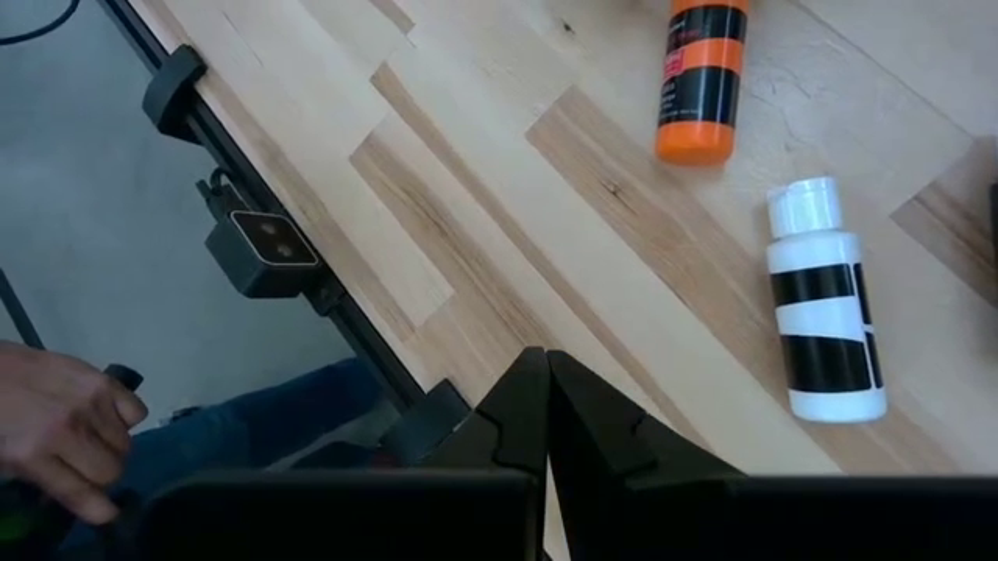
How much distance separates the camera from the white cap at pixel (805, 211), in inches? -> Roughly 8.1 in.
Longest side of the bottle at pixel (816, 267) — how long, in inches? -> Roughly 3.9 in.
Where along the depth axis is the bottle at pixel (816, 267), counting from the camera, in inches? -> Roughly 7.9 in.
What distance is there between the bottle at pixel (816, 267) and the white cap at pixel (805, 211), in inches? -> Roughly 0.9 in.
